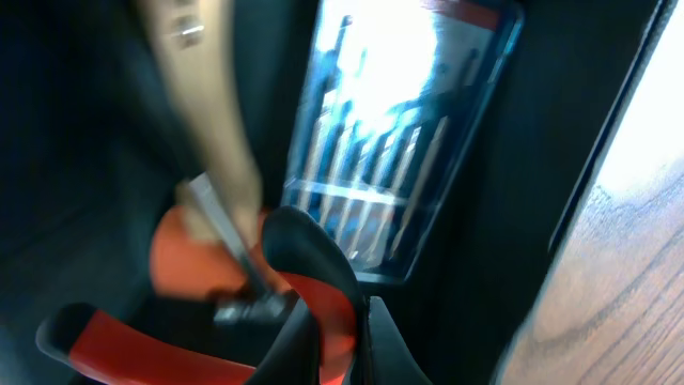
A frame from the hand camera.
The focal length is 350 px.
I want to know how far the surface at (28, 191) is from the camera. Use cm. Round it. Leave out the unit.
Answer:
13
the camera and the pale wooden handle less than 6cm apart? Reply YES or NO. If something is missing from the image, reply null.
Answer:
NO.
